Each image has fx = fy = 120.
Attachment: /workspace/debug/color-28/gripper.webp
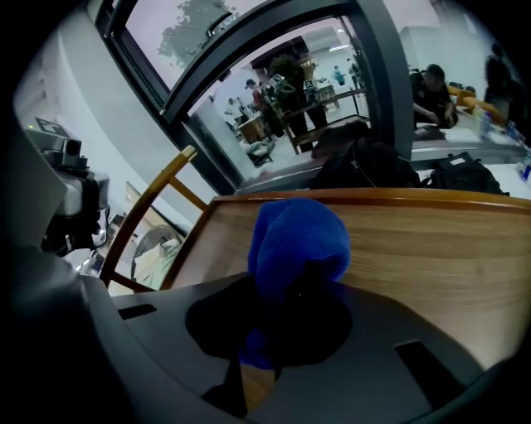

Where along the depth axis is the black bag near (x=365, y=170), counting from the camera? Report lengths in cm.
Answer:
32.7
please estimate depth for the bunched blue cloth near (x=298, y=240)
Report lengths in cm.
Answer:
7.8
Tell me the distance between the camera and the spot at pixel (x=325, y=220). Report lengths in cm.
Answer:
8.5
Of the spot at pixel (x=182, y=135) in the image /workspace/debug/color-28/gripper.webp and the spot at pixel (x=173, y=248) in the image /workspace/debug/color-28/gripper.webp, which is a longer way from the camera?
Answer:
spot at pixel (x=173, y=248) in the image /workspace/debug/color-28/gripper.webp
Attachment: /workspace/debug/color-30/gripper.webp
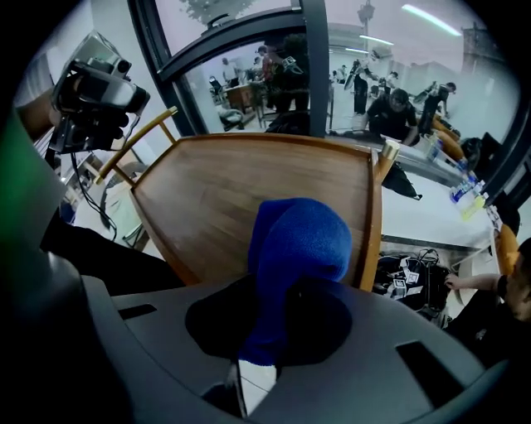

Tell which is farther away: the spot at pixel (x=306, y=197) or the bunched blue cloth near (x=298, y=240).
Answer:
spot at pixel (x=306, y=197)
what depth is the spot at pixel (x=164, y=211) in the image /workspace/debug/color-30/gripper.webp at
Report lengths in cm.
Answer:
20.9
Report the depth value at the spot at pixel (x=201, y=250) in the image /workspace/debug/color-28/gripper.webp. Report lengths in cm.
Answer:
20.7
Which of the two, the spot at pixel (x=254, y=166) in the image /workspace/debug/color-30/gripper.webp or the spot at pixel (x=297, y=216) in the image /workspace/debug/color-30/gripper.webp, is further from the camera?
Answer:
spot at pixel (x=254, y=166) in the image /workspace/debug/color-30/gripper.webp
